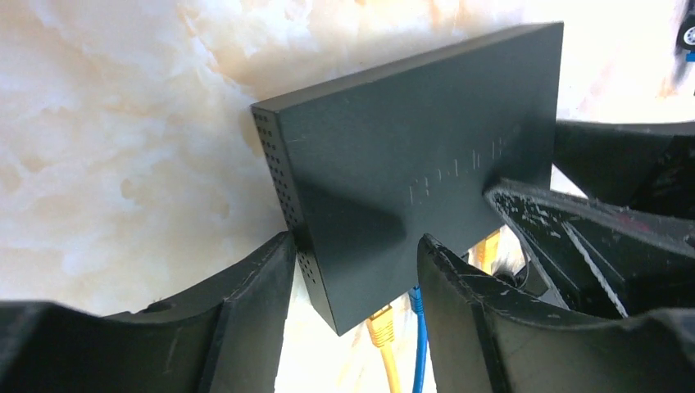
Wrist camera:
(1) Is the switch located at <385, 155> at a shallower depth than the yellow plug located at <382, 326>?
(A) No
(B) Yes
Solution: (B)
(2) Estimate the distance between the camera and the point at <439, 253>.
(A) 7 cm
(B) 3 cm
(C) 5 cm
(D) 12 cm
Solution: (D)
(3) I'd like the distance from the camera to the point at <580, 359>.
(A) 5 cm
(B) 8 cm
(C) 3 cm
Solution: (A)
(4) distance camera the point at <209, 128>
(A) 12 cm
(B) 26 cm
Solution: (A)
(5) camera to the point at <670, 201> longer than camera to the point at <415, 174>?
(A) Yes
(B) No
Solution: (A)
